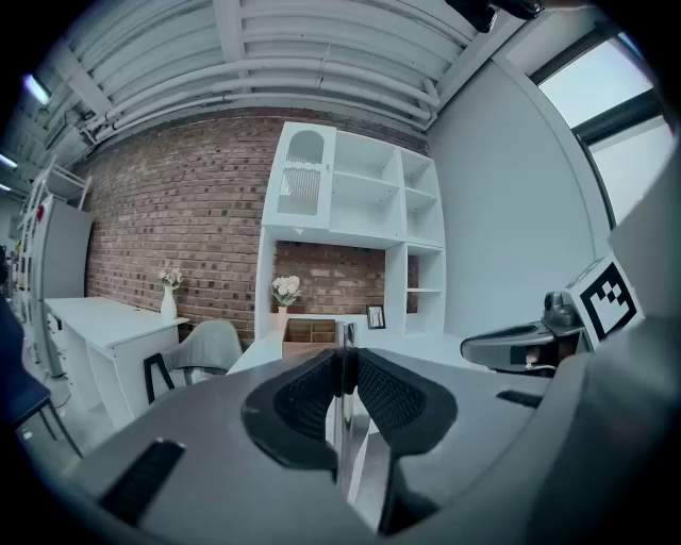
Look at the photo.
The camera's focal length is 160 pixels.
[INFO] pixel (421, 331) observed depth: 87.7 cm
[INFO] pixel (362, 127) depth from viewpoint: 120.0 cm
[INFO] distance from camera to pixel (344, 266): 104.8 cm
[INFO] pixel (305, 269) or pixel (463, 351) in front: pixel (463, 351)
[INFO] pixel (482, 221) z-depth: 70.3 cm
[INFO] lens-to-pixel (316, 247) distance: 101.7 cm
[INFO] pixel (362, 127) ↔ pixel (482, 221) distance: 132.2 cm
